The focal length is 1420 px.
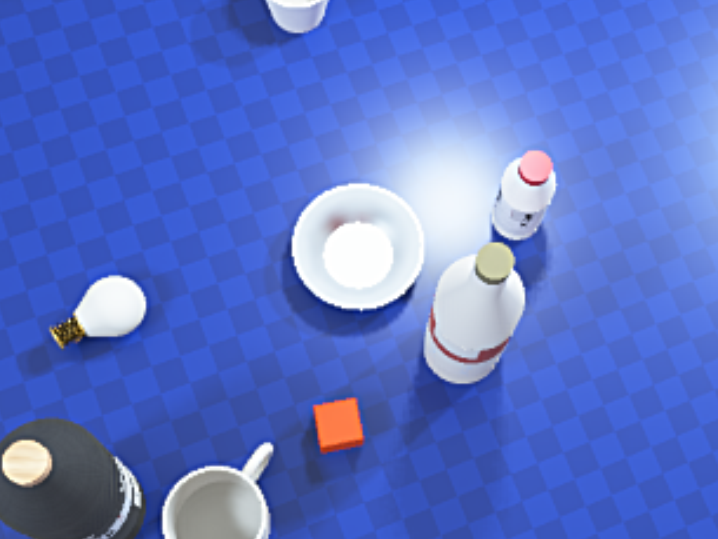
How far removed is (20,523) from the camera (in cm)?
109.7

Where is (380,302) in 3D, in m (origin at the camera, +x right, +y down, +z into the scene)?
(0.021, 0.031, 1.359)

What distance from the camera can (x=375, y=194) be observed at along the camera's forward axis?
1394 millimetres

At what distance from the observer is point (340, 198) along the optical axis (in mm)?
1397

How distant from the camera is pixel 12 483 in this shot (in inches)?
41.93

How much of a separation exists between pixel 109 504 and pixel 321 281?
1.075ft

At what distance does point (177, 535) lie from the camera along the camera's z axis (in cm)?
133.1

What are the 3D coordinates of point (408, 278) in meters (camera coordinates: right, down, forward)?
(0.048, 0.009, 1.371)

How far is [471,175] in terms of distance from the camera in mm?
1433

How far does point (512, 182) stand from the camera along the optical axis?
51.44 inches

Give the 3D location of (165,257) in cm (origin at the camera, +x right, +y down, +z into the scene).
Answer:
(-18.2, -1.2, 140.5)

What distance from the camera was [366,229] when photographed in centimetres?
141.2

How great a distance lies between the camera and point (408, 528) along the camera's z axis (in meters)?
1.338
